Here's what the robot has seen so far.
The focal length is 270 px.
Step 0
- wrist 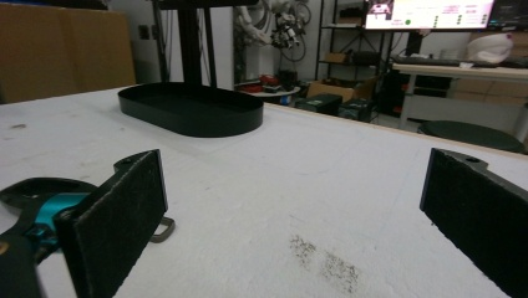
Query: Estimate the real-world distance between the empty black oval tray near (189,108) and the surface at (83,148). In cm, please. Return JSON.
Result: {"answer_cm": 20.4}
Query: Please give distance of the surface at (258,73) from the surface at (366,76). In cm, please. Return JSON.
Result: {"answer_cm": 124.0}
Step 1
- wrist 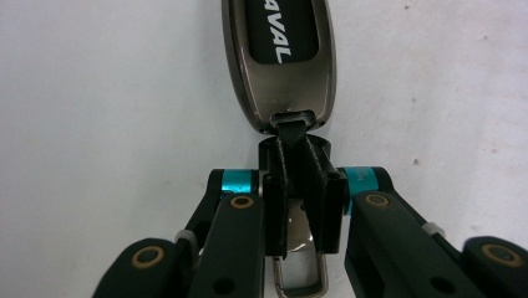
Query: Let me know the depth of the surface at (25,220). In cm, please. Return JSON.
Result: {"answer_cm": 11.3}
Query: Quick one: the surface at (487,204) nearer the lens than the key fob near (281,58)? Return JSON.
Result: {"answer": false}
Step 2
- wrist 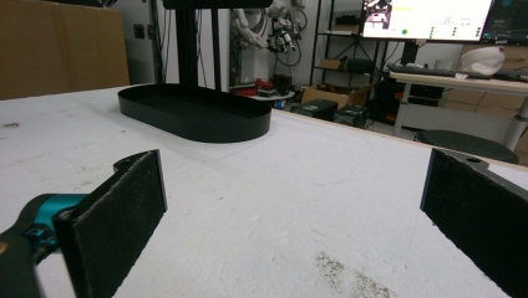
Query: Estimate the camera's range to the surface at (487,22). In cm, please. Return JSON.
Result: {"answer_cm": 132.3}
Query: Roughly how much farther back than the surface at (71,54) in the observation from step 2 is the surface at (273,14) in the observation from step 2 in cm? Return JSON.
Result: {"answer_cm": 125.7}
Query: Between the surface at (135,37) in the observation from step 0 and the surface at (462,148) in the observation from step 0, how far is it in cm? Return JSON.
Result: {"answer_cm": 248.4}
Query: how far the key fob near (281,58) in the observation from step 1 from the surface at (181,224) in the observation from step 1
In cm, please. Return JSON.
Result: {"answer_cm": 7.8}
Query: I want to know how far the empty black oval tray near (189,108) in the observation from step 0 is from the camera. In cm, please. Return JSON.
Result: {"answer_cm": 50.3}
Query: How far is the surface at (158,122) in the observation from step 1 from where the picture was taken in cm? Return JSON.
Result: {"answer_cm": 11.5}
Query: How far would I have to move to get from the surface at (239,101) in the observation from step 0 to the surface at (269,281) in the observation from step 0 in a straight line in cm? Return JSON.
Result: {"answer_cm": 37.5}
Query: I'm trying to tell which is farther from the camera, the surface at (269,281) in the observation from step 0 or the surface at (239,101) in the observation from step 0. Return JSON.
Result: {"answer": "surface at (239,101) in the observation from step 0"}
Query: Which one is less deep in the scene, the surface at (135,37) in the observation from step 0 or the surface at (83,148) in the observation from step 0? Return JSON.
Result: {"answer": "surface at (83,148) in the observation from step 0"}
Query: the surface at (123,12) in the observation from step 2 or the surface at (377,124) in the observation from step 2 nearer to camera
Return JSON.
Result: {"answer": "surface at (123,12) in the observation from step 2"}
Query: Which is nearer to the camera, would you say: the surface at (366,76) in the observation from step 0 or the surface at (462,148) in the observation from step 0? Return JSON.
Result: {"answer": "surface at (462,148) in the observation from step 0"}
